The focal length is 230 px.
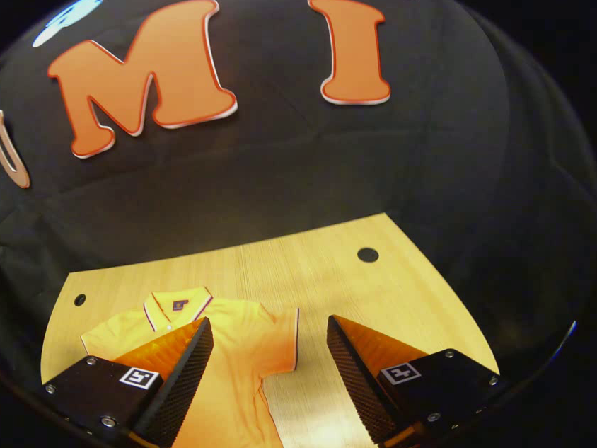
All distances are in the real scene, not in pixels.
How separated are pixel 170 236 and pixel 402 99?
66.4 centimetres

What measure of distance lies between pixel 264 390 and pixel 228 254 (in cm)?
38.6

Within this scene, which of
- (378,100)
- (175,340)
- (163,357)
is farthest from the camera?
(378,100)

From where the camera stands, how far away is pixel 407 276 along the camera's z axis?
44.9cm

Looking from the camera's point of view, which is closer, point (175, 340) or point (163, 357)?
point (163, 357)

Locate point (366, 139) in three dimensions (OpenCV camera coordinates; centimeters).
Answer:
(15.2, -20.2, 44.7)

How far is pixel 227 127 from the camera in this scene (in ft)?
1.180

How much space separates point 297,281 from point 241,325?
0.158m

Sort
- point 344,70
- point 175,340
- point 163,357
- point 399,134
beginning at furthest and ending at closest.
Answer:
1. point 399,134
2. point 344,70
3. point 175,340
4. point 163,357

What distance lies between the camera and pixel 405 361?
0.079m

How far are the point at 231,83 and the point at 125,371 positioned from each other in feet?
1.385

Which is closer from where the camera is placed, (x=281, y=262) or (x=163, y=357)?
(x=163, y=357)

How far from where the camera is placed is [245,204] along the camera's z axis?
499 millimetres

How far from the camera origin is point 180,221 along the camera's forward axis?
48.2 centimetres

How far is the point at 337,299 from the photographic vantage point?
421 mm

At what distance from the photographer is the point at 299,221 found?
1.899ft

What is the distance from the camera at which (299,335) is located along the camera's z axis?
36.0 cm

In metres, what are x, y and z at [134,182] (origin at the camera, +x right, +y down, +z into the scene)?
(-0.340, -0.100, 0.378)

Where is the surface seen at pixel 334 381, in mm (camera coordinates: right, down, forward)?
(71, 279, 276)

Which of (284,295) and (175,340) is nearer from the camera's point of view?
(175,340)

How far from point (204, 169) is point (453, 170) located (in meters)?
0.668

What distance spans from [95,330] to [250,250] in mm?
481

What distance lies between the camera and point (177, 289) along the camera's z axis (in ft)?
1.514
